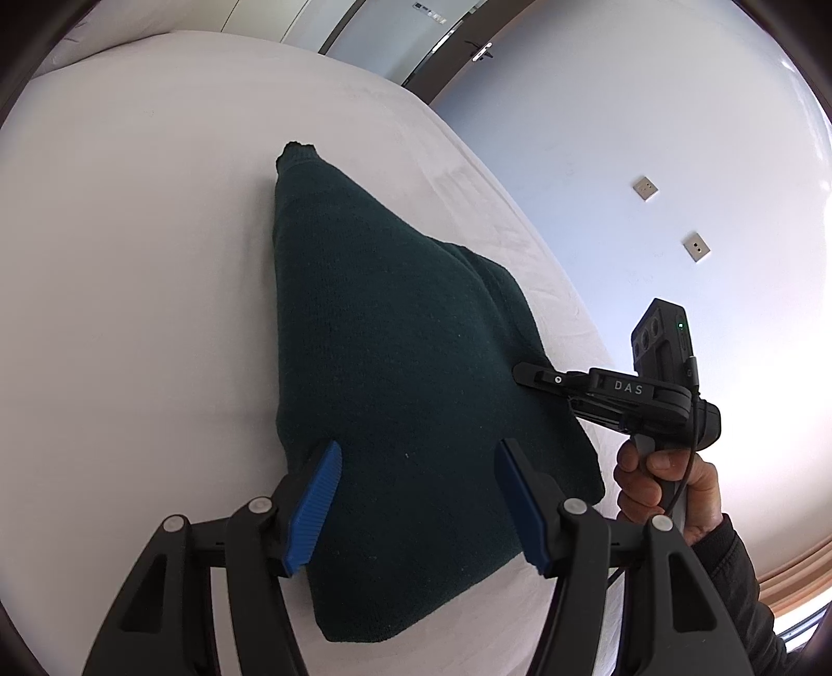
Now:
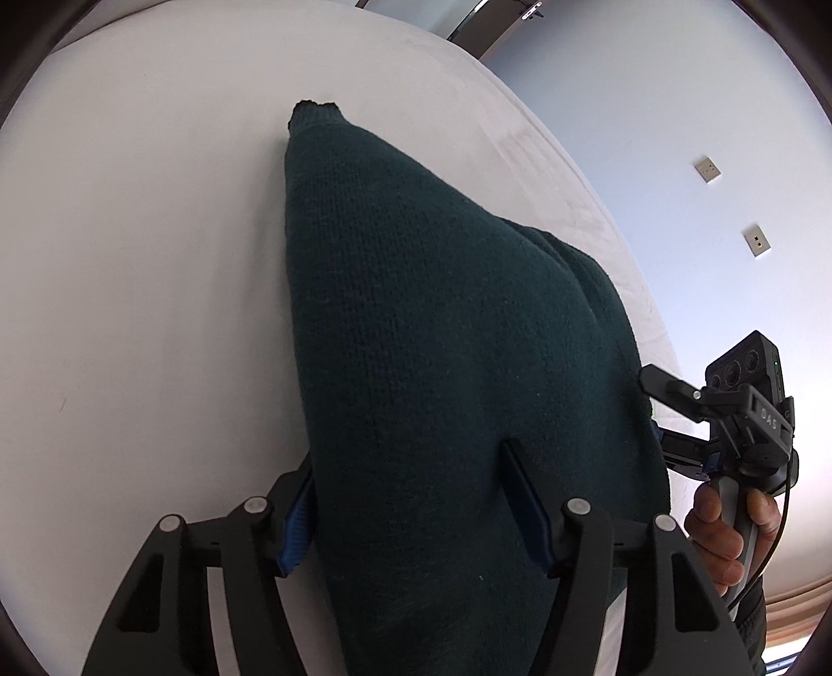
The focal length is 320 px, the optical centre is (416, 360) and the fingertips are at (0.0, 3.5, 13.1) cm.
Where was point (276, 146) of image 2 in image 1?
[263, 183]
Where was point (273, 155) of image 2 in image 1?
[258, 190]
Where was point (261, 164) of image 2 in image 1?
[250, 198]
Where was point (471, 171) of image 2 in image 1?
[408, 205]
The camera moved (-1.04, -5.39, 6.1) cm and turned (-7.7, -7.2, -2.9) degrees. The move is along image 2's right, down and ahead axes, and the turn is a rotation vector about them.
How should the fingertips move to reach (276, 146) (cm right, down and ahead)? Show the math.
In image 1: (263, 183)
Lens distortion: too large to triangulate
Depth by eye ≈ 16.8 cm
Right of the camera ≈ -9.6 cm
Down from the camera ≈ -14.7 cm
Offset = (right, down, depth) - fingertips = (-9.6, -14.7, 16.8) - (0.0, 3.5, 13.1) = (-9.6, -18.2, 3.7) cm
Would closing now pinch that exact spot? no
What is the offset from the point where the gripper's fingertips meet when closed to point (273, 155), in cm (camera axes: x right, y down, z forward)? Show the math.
In image 1: (258, 190)
Lens distortion: too large to triangulate
Depth by eye ≈ 16.4 cm
Right of the camera ≈ -9.5 cm
Down from the camera ≈ -13.6 cm
Offset = (right, down, depth) - fingertips = (-9.5, -13.6, 16.4) - (0.0, 3.5, 13.1) = (-9.5, -17.1, 3.3) cm
Would closing now pinch that exact spot? no
